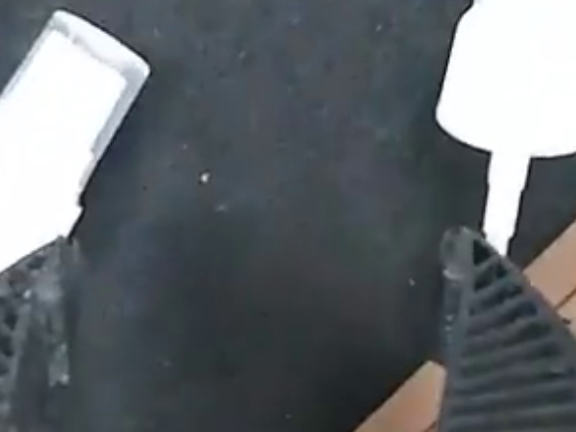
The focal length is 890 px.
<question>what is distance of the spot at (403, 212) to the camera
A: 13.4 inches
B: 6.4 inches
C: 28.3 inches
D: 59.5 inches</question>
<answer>B</answer>
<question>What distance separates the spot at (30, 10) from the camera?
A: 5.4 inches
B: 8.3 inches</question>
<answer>A</answer>
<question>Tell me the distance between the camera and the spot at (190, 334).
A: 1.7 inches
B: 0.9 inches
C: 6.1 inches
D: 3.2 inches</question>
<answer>C</answer>
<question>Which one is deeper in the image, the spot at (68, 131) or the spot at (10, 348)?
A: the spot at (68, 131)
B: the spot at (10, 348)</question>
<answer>A</answer>
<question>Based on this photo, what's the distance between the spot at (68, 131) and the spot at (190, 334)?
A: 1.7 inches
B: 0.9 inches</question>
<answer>A</answer>
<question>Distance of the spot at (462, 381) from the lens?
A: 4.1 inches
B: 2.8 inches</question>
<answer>A</answer>
